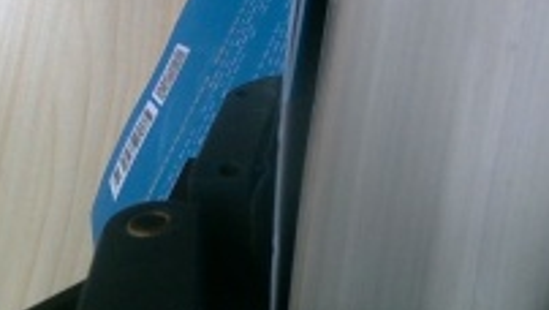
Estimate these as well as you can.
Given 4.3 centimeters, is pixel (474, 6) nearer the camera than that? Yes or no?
no
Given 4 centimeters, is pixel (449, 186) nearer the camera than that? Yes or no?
no
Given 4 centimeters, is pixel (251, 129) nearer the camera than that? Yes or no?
no
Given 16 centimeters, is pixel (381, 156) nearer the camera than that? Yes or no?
yes
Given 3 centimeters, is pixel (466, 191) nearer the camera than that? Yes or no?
no
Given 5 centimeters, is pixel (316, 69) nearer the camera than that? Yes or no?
no
